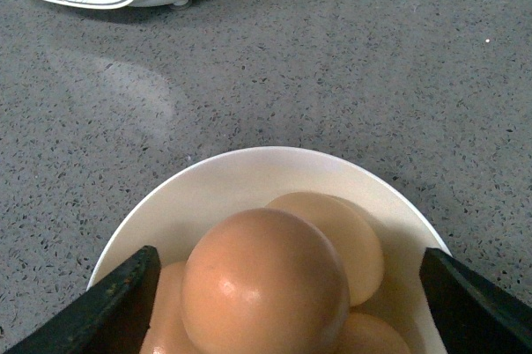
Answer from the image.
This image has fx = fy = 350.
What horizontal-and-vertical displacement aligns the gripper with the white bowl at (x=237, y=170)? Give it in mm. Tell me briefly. Translate 15 mm left and 4 mm up.
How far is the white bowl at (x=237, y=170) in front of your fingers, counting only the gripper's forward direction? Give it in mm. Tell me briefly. Around 45 mm to go.
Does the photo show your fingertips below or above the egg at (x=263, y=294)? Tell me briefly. In the photo, the fingertips are above the egg at (x=263, y=294).
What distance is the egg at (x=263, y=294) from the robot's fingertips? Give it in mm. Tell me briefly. Around 28 mm, I'd say.
